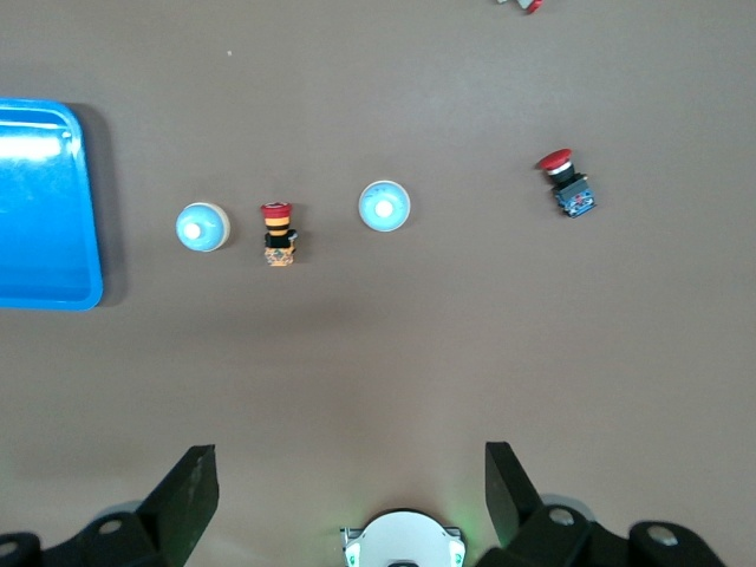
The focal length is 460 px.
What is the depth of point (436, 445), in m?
0.679
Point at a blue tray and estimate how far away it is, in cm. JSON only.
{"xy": [49, 236], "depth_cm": 60.9}
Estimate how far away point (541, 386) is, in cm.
64.6
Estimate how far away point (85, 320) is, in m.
0.644
